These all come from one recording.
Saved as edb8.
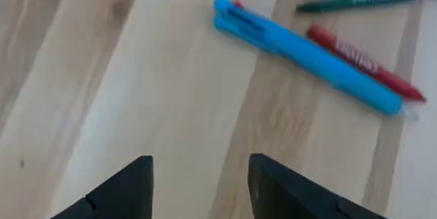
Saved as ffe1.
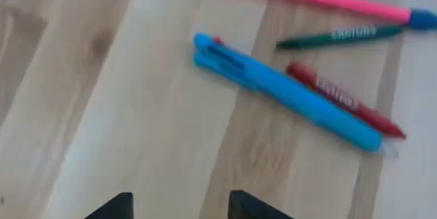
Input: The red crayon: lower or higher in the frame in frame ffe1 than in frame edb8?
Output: Lower.
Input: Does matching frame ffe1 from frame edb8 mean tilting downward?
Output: No.
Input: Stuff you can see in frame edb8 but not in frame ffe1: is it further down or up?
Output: Down.
